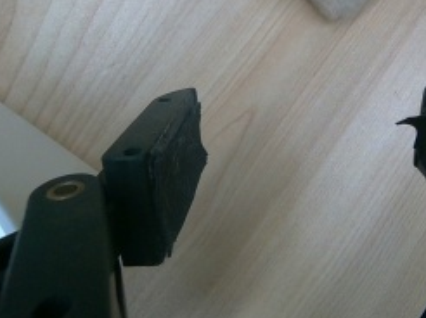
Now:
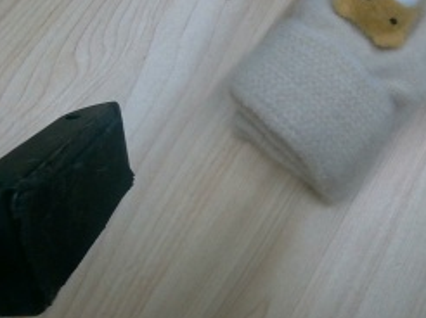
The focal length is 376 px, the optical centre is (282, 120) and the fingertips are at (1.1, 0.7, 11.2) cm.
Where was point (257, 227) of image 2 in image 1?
[247, 37]
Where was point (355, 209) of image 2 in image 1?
[356, 30]
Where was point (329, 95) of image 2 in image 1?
out of view
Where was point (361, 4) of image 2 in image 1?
out of view
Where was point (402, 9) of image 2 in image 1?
out of view
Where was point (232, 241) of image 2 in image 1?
[221, 49]
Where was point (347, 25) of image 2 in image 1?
out of view
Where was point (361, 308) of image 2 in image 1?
[348, 128]
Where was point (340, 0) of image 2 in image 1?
out of view
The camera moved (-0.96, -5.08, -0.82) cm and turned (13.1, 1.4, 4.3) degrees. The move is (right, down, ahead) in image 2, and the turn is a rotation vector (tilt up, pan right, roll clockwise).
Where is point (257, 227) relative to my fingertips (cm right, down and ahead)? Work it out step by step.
Match in image 1: (247, 37)
Lens distortion: small
With the camera's turn undone = (247, 37) rotated by (-13.1, -1.4, -4.3) degrees = (236, 127)
Shift in y = 127 - 227 = -100 px
Pixels from centre = 127 - 120 = 7 px
Depth = (focal length × move down - pixels from centre × move ahead) / shift = (376 × (-5.08) - 7 × (-0.82)) / (-100) = (-1910.08 - (-5.74)) / (-100) = -1904.34 / (-100) = 19.0 cm
Right of the camera = (x - centre x) × depth / focal length = (257 - 282) × 19.0 / 376 = -1.3 cm
Down from the camera = (y - centre y) × depth / focal length = (227 - 120) × 19.0 / 376 = 5.4 cm
Offset = (right, down, depth) - fingertips = (-1.3, 5.4, 19.0) - (1.1, 0.7, 11.2) = (-2.4, 4.7, 7.8) cm
Would closing now pinch that exact spot? no
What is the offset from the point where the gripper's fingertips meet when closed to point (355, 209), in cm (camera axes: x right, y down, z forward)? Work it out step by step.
Match in image 1: (356, 30)
Lens distortion: small
With the camera's turn undone = (356, 30) rotated by (-13.1, -1.4, -4.3) degrees = (341, 113)
Shift in y = 113 - 209 = -96 px
Pixels from centre = 113 - 120 = -7 px
Depth = (focal length × move down - pixels from centre × move ahead) / shift = (376 × (-5.08) - (-7) × (-0.82)) / (-96) = (-1910.08 - 5.74) / (-96) = -1915.82 / (-96) = 20.0 cm
Right of the camera = (x - centre x) × depth / focal length = (355 - 282) × 20.0 / 376 = 3.9 cm
Down from the camera = (y - centre y) × depth / focal length = (209 - 120) × 20.0 / 376 = 4.7 cm
Offset = (right, down, depth) - fingertips = (3.9, 4.7, 20.0) - (1.1, 0.7, 11.2) = (2.8, 4.0, 8.8) cm
Would closing now pinch that exact spot? no
